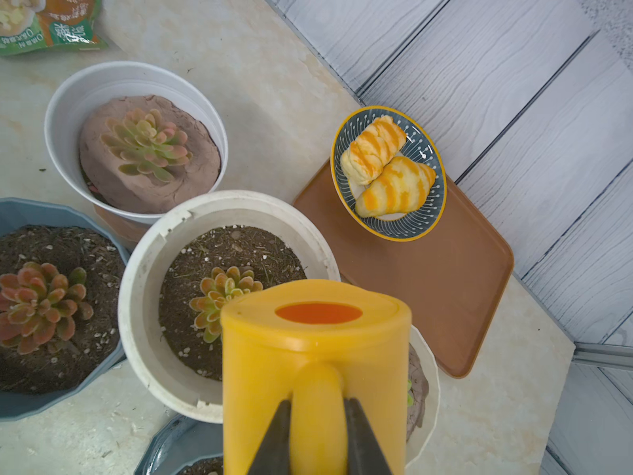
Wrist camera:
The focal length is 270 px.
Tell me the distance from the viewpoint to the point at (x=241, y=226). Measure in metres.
Its depth is about 0.255 m.
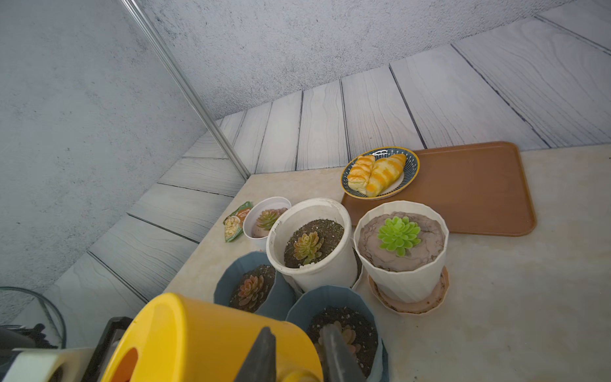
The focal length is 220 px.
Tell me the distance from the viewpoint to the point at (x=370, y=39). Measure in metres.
Its depth is about 0.540 m.
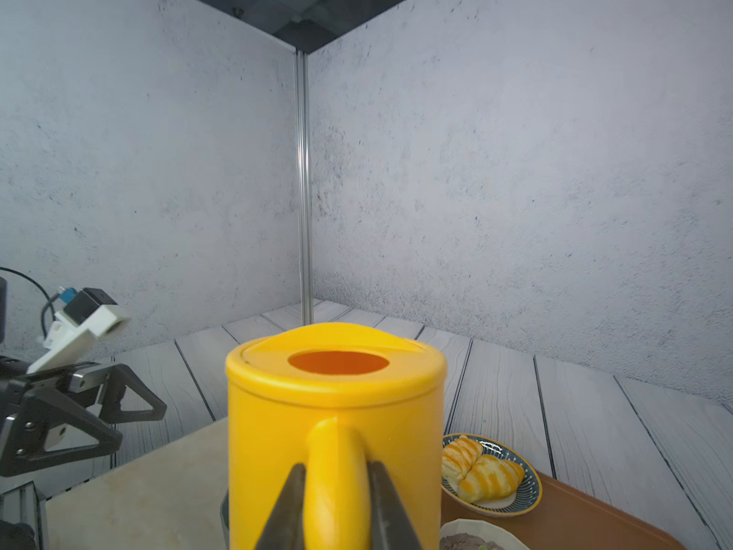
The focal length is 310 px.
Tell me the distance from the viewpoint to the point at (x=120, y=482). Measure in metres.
Its depth is about 0.314 m.
